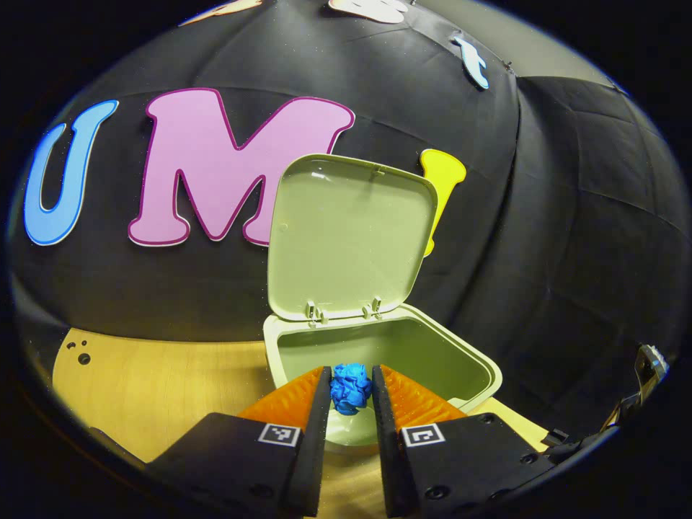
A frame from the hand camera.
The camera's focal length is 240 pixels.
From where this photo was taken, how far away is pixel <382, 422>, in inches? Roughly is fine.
3in
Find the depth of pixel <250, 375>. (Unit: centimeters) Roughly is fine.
42cm
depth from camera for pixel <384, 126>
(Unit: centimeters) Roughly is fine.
34cm
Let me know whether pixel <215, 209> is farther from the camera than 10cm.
yes
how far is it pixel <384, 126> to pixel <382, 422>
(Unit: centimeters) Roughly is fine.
44cm
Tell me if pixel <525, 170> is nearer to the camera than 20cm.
no
